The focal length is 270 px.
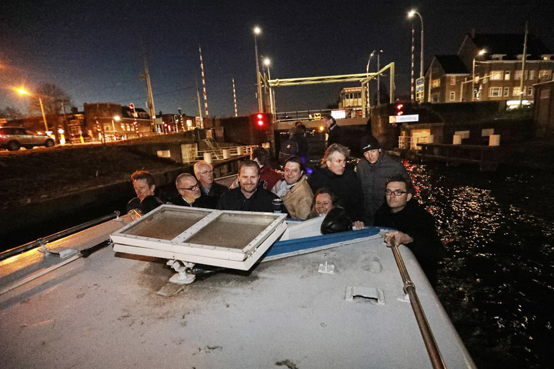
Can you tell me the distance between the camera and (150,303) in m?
2.07

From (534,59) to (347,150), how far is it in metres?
57.8

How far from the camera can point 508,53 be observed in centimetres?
4188

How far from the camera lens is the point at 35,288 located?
2.37 meters

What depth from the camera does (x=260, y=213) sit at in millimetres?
2360

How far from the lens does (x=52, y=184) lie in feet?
43.1

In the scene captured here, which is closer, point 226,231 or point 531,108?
point 226,231

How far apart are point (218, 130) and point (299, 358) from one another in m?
29.4

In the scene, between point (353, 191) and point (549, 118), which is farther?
point (549, 118)

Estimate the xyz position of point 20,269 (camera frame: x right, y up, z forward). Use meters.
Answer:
(-2.53, -0.85, 2.74)

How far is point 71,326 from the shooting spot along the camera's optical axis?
1910 millimetres

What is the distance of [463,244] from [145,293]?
6705 millimetres

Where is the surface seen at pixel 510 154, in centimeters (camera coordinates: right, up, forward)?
(1327, 169, 1516)

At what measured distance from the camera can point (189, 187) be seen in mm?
3883

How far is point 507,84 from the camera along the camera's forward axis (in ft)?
137

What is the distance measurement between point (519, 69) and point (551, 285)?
52847 mm

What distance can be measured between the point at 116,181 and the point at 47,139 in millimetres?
10197

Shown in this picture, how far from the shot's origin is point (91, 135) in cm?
3307

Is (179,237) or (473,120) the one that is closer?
(179,237)

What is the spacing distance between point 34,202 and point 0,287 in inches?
414

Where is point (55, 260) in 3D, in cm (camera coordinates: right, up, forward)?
(-231, -79, 288)

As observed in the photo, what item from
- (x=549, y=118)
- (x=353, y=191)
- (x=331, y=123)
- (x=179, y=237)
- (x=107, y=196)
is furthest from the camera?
(x=549, y=118)

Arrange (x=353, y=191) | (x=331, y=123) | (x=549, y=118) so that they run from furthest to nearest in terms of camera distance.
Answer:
(x=549, y=118) > (x=331, y=123) > (x=353, y=191)
